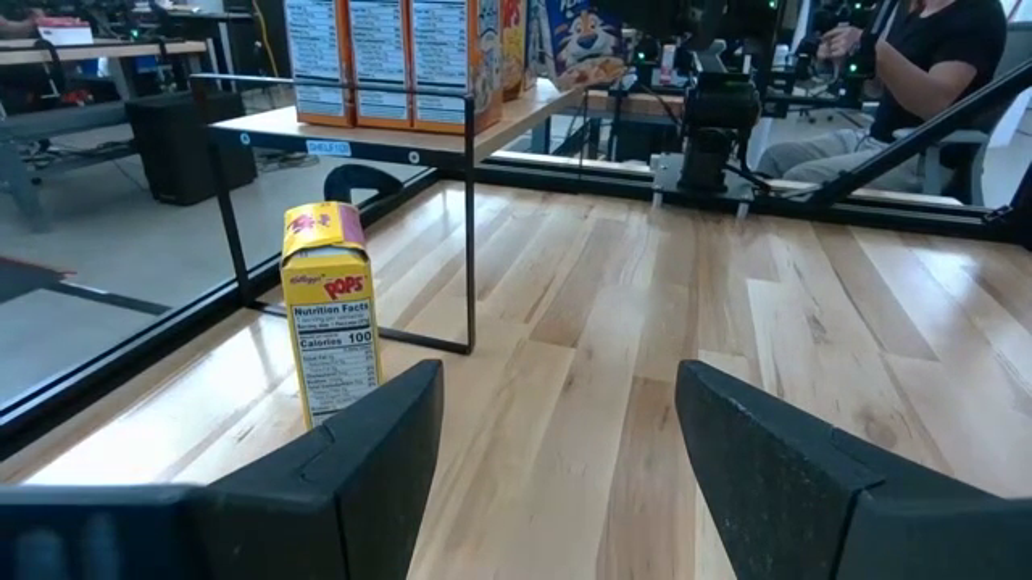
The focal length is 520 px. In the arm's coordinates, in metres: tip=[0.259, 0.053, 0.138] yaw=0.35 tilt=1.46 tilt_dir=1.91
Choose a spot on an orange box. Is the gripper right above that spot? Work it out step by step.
Orange box: pixel (457, 24)
Going straight down, the gripper lands: below the image
Gap right in the image ≈ -0.049 m
Gap up in the image ≈ 0.269 m
Image right, in the arm's axes = (cos(yaw), sin(yaw)) = (cos(0.35), sin(0.35)) = (0.939, 0.343)
Image up, in the arm's axes = (-sin(yaw), cos(yaw)) = (-0.343, 0.939)
Move = gap right × image right + gap up × image up = -0.049 × (0.939, 0.343) + 0.269 × (-0.343, 0.939) = (-0.138, 0.236) m
Goal = tip + move = (0.259, 0.053) + (-0.138, 0.236) = (0.121, 0.289) m
Distance to move = √((-0.138)² + 0.236²) = 0.273 m
Lined up (within 0.02 m)? 0.273 ≥ 0.02, so no
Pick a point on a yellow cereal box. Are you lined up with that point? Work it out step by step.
Yellow cereal box: pixel (324, 271)
Going straight down, the gripper lands: below the image
Gap right in the image ≈ -0.099 m
Gap up in the image ≈ 0.130 m
Image right, in the arm's axes = (cos(yaw), sin(yaw)) = (cos(0.35), sin(0.35)) = (0.939, 0.343)
Image up, in the arm's axes = (-sin(yaw), cos(yaw)) = (-0.343, 0.939)
Move = gap right × image right + gap up × image up = -0.099 × (0.939, 0.343) + 0.130 × (-0.343, 0.939) = (-0.138, 0.088) m
Goal = tip + move = (0.259, 0.053) + (-0.138, 0.088) = (0.121, 0.141) m
Distance to move = √((-0.138)² + 0.088²) = 0.164 m
Lined up (within 0.02 m)? 0.164 ≥ 0.02, so no
